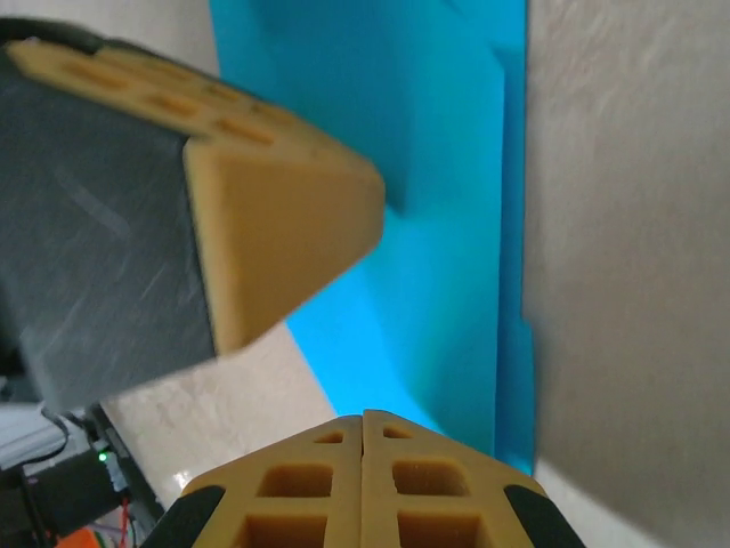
> I need the depth offset of the point at 237,373 relative to the point at 524,45, please.
approx. 0.116 meters
> Give me the direct distance from the point at 338,90 to the point at 382,266.
approx. 0.041 meters
> I want to know how far the point at 464,298 is from the camera.
approx. 0.091 meters
> Tell me if the point at 226,67 is beyond 0.32 meters from the camera.
nope
